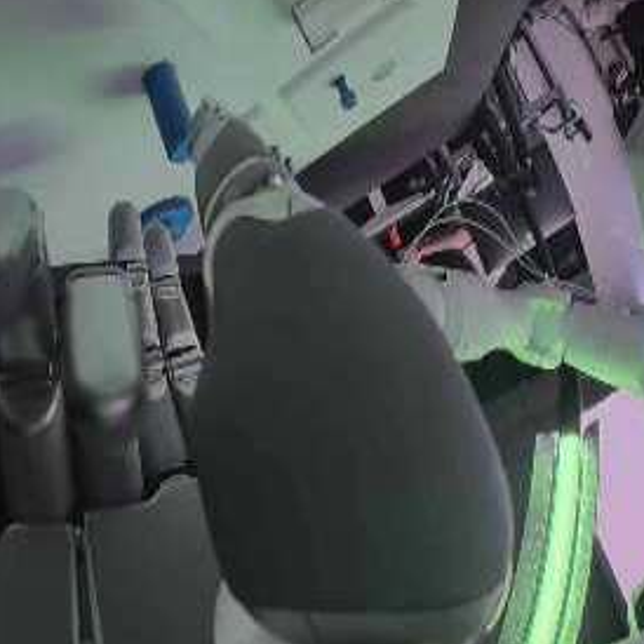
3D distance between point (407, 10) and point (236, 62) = 13.2 cm
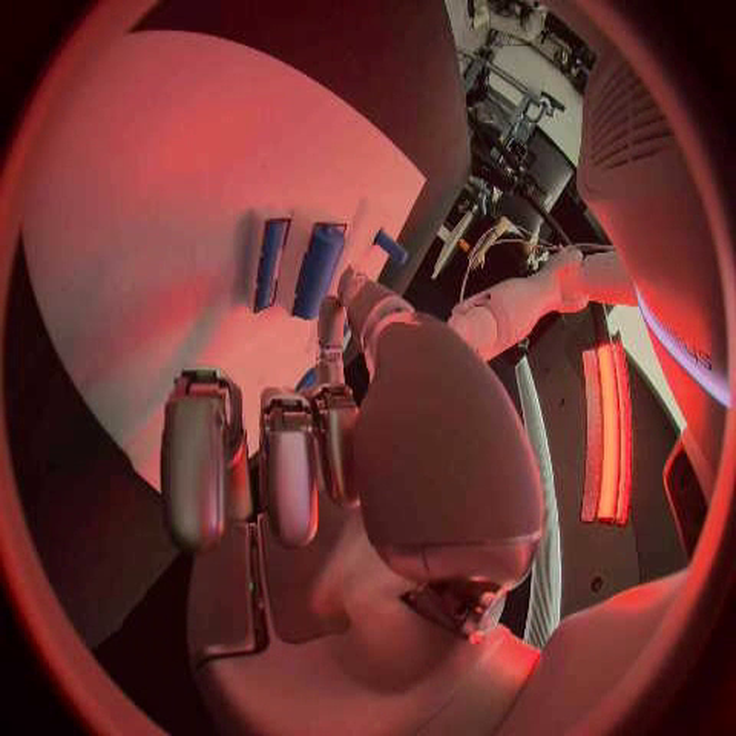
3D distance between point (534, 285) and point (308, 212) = 48.1 cm
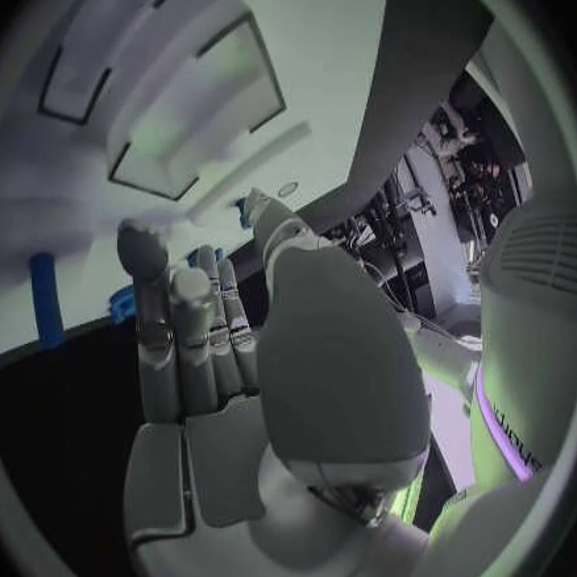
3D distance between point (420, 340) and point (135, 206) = 58.9 cm
